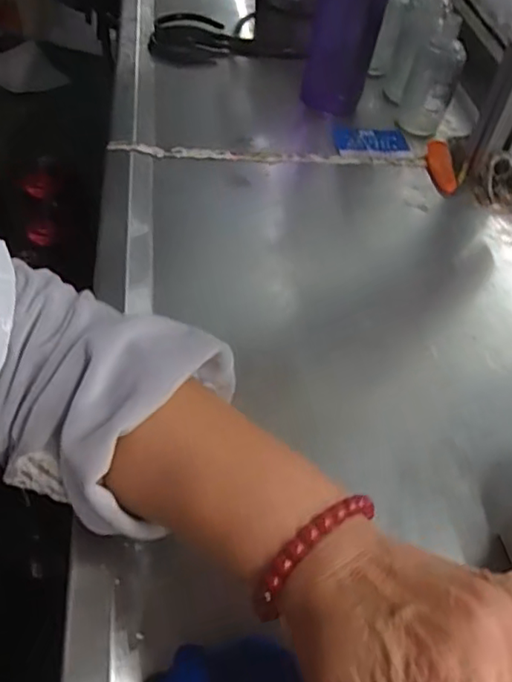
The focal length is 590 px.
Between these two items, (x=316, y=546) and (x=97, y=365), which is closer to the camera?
(x=316, y=546)

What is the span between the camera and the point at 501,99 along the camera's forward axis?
55.3 cm

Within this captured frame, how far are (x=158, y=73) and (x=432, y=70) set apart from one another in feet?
1.05

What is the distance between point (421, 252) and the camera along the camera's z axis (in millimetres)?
641

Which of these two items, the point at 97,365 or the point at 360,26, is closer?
the point at 97,365

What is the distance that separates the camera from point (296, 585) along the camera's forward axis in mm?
226

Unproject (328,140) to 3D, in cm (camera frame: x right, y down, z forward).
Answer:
(8.5, -23.6, 67.6)

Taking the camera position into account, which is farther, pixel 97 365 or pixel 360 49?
pixel 360 49

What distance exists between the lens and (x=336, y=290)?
67.0cm

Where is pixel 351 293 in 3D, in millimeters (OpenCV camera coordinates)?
(111, -55, 673)

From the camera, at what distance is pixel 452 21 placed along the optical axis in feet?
1.94

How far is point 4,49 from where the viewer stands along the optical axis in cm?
195.0

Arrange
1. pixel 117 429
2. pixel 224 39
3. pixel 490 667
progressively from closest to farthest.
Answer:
1. pixel 490 667
2. pixel 117 429
3. pixel 224 39

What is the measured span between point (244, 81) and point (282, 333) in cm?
31.8

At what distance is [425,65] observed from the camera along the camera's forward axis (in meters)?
0.63

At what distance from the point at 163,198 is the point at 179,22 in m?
0.35

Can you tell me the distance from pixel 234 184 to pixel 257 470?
0.38 meters

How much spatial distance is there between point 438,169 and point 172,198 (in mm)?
280

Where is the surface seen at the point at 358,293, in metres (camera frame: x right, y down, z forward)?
(0.119, -0.055, 0.674)

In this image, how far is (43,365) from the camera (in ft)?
0.92

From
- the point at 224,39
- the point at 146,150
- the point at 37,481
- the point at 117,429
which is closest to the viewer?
the point at 117,429

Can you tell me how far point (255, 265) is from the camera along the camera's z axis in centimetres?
63.6

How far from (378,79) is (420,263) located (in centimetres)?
26.5
